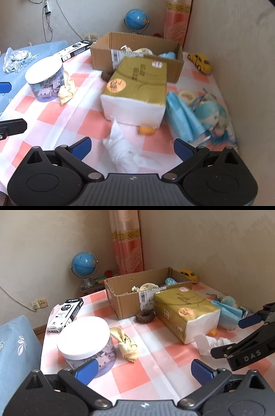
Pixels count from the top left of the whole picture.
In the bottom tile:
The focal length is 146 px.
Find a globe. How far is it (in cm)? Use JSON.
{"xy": [85, 265], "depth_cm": 96.3}
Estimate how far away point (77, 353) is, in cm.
20.2
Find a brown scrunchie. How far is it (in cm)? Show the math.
Pixel: (145, 317)
Edges: (135, 319), (155, 314)
Span in pixels = sqrt((155 - 135)**2 + (319 - 314)**2) = 21 px
Actual span ~ 5.1 cm
Distance from the camera = focal length * actual span / span in pixels = 146 * 5.1 / 21 = 35.5 cm
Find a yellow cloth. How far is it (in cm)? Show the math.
Pixel: (127, 345)
Edges: (116, 326), (135, 361)
Span in pixels = sqrt((135 - 116)**2 + (361 - 326)**2) = 40 px
Actual span ~ 7.5 cm
Distance from the camera = focal length * actual span / span in pixels = 146 * 7.5 / 40 = 27.4 cm
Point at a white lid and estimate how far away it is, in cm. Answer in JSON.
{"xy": [84, 337], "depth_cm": 23.0}
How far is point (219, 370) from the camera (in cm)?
9.3
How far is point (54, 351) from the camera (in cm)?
30.0
